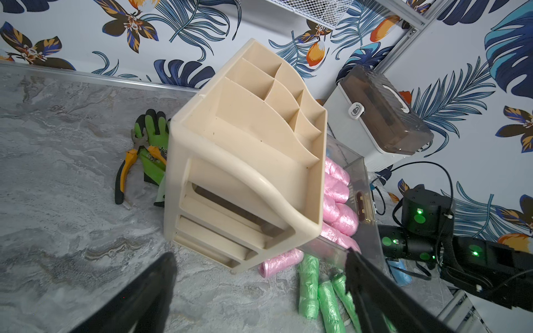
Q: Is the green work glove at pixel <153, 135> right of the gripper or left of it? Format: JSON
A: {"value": "left"}
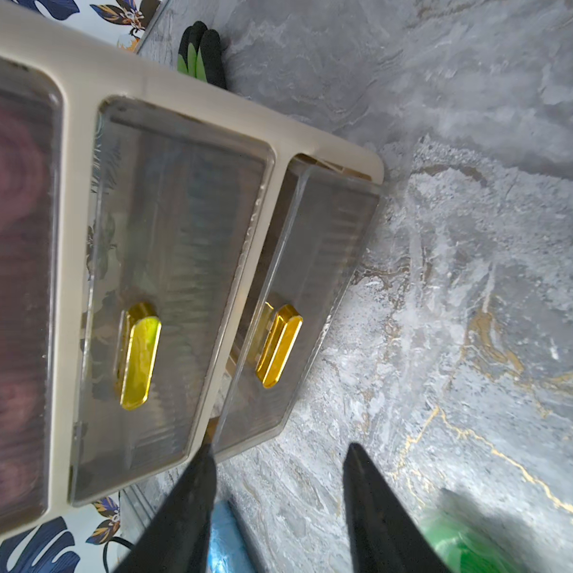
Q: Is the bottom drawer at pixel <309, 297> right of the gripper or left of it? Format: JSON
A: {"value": "right"}
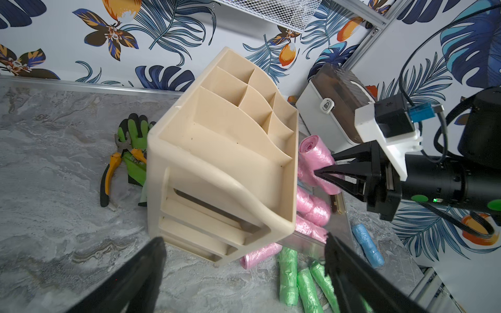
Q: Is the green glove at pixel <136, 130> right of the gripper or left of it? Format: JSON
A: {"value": "left"}
